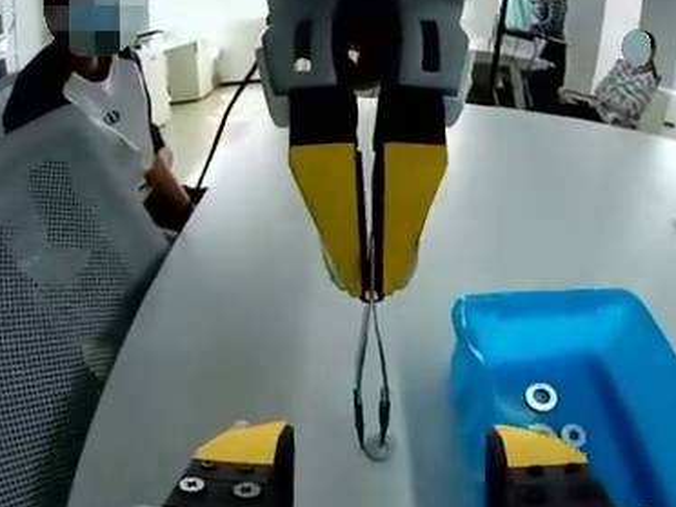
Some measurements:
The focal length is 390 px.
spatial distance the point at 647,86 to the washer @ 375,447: 2401 millimetres
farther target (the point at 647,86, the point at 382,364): the point at 647,86
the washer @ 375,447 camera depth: 175 millimetres
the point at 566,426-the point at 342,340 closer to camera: the point at 566,426
